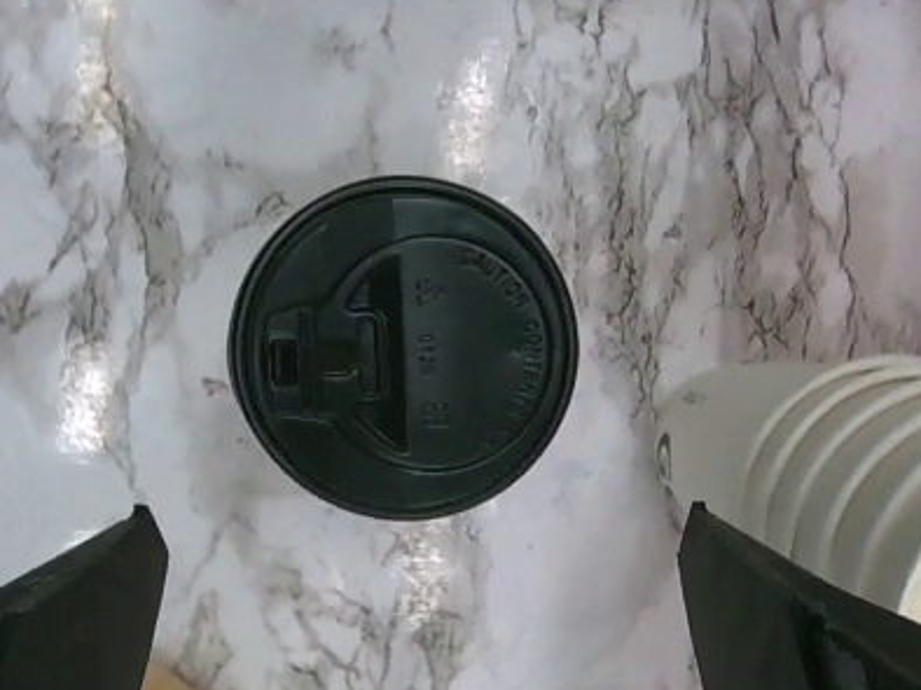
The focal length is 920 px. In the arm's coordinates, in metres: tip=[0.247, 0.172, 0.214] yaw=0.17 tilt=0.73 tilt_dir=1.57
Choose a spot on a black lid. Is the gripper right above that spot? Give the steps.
Black lid: at (405, 335)
Going straight down, the gripper lands at: (380, 452)
Gap right in the picture: about 0.007 m
Gap up in the picture: about 0.029 m
Picture right, in the arm's axes = (cos(yaw), sin(yaw)) = (cos(0.17), sin(0.17)) = (0.986, 0.169)
Picture up, in the arm's axes = (-sin(yaw), cos(yaw)) = (-0.169, 0.986)
Move = gap right * picture right + gap up * picture up = 0.007 * (0.986, 0.169) + 0.029 * (-0.169, 0.986) = (0.002, 0.030) m
Goal = tip + move = (0.247, 0.172) + (0.002, 0.030) = (0.249, 0.202) m
Distance to move = sqrt(0.002^2 + 0.030^2) = 0.030 m
Lined up (within 0.02 m)? 0.030 >= 0.02, so no
